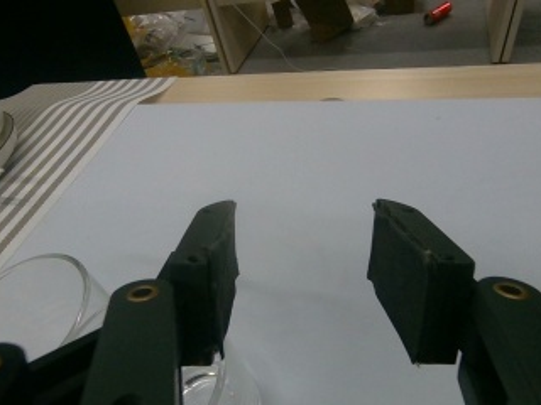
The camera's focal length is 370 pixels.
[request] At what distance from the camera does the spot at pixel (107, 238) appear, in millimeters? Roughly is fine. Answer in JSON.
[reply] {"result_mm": 315}
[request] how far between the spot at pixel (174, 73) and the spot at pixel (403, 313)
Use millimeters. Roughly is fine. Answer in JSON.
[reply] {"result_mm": 2063}
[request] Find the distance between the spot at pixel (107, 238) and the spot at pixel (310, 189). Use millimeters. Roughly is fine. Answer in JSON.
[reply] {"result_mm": 178}
